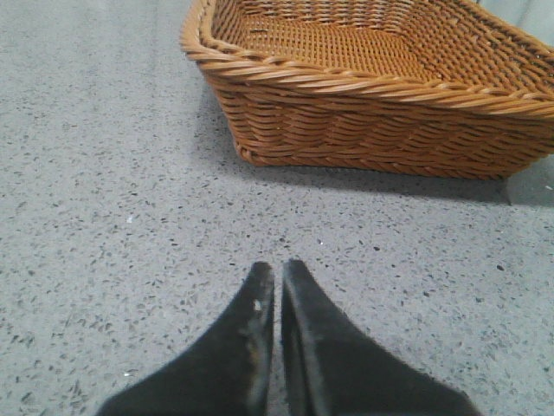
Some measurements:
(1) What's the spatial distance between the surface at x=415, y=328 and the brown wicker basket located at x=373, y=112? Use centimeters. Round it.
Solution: 10 cm
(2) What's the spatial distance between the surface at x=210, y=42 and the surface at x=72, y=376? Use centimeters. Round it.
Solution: 14 cm
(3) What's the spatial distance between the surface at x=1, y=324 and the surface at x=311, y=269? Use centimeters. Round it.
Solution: 12 cm
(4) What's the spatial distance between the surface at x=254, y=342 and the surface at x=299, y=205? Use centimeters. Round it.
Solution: 15 cm
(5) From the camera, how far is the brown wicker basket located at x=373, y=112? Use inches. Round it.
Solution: 8 in
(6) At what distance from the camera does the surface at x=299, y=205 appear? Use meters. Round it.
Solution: 0.22 m
